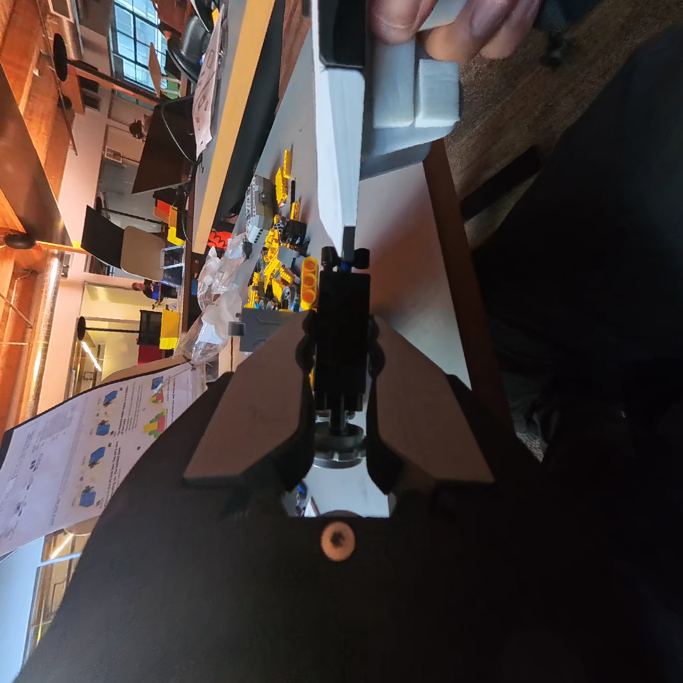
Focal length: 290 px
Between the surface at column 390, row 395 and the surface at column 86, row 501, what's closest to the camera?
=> the surface at column 390, row 395
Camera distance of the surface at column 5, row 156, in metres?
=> 3.948 m
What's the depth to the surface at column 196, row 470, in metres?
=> 0.065 m
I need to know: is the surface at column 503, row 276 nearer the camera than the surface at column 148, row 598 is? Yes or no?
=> no
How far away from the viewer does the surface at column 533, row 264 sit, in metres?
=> 0.261 m
